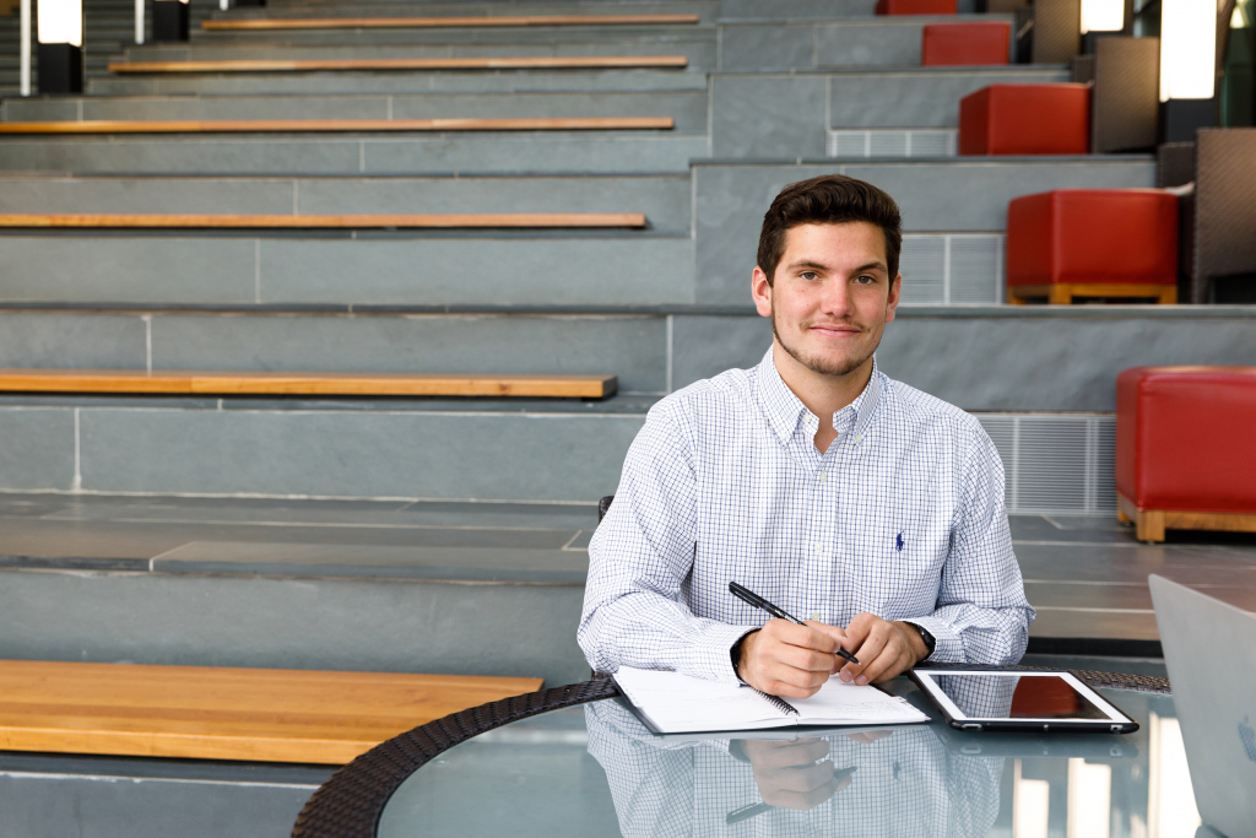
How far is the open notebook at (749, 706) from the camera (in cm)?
91.7
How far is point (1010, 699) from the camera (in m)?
0.92
